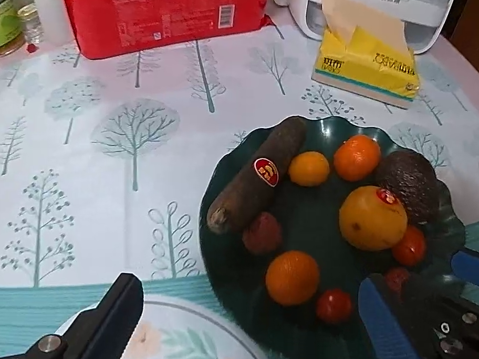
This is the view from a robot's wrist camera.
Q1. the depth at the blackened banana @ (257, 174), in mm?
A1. about 256mm

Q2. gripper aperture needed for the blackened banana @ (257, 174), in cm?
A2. about 3.0cm

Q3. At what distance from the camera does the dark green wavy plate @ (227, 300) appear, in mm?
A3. about 216mm

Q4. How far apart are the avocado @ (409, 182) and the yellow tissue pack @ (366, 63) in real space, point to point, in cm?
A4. about 17.9cm

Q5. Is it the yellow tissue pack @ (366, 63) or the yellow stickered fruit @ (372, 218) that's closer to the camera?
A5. the yellow stickered fruit

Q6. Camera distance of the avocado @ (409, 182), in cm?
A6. about 24.6cm

